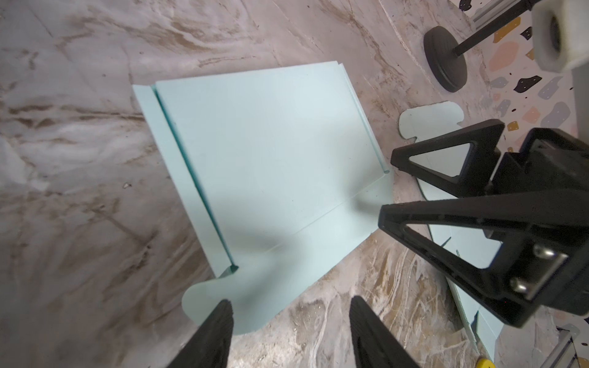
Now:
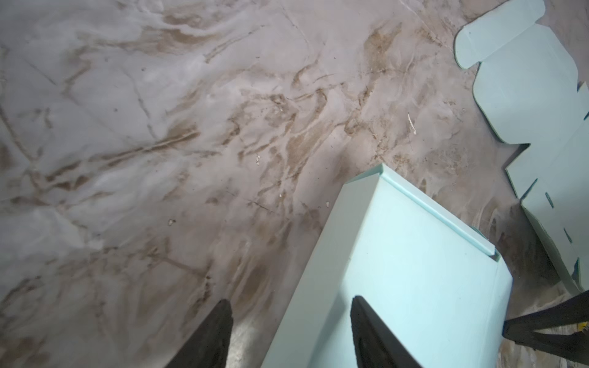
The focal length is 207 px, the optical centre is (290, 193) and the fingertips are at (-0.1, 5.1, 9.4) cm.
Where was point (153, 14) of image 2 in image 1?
[163, 17]
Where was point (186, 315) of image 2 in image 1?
[114, 278]
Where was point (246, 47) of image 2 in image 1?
[236, 66]
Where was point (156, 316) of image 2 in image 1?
[81, 272]
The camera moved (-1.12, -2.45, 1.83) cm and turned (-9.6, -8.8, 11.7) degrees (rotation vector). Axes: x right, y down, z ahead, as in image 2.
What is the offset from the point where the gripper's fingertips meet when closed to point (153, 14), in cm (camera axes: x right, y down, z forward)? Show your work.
In image 1: (163, 17)
Lens distortion: small, but non-square pixels can throw off triangulation
Depth by eye ~ 13.2 cm
Right of the camera ~ -8.7 cm
Down from the camera ~ -10.6 cm
Offset = (right, down, depth) - fingertips = (-8.7, -10.6, 13.2) - (-0.1, 5.1, 9.4) = (-8.6, -15.7, 3.8) cm
Would closing now pinch that exact spot? no
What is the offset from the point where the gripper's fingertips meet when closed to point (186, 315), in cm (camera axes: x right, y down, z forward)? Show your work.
In image 1: (114, 278)
Lens distortion: small
With the camera's turn undone = (114, 278) rotated by (9.6, 8.8, -11.7) degrees = (185, 259)
Shift in y = 259 - 315 = -56 px
Pixels from centre = 259 - 193 = 66 px
Depth = (focal length * move down - pixels from centre * move ahead) / shift = (207 * (-2.45) - 66 * 1.83) / (-56) = (-507.15 - 120.78) / (-56) = -627.93 / (-56) = 11.2 cm
Right of the camera ~ -5.6 cm
Down from the camera ~ 6.1 cm
Offset = (right, down, depth) - fingertips = (-5.6, 6.1, 11.2) - (-0.1, 5.1, 9.4) = (-5.5, 1.0, 1.8) cm
Would closing now pinch that exact spot? no
